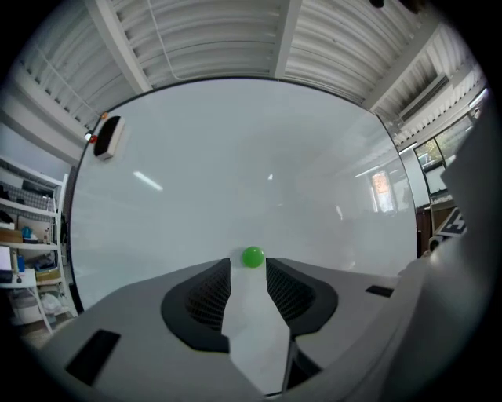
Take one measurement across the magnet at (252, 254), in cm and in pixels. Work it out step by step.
Real size ≈ 3.1 cm
Endpoints: (252, 246), (252, 268)
Apparent size = 268 − 246 = 22 px
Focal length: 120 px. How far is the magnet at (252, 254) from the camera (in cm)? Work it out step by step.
Depth = focal length × real size ÷ apparent size = 120 × 3.1 ÷ 22 = 16.9 cm
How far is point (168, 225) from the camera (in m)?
0.162
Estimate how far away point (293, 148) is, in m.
0.215
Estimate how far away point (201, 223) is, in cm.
16.9
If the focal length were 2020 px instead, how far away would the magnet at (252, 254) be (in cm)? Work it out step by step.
Depth = focal length × real size ÷ apparent size = 2020 × 3.1 ÷ 22 = 284.6 cm
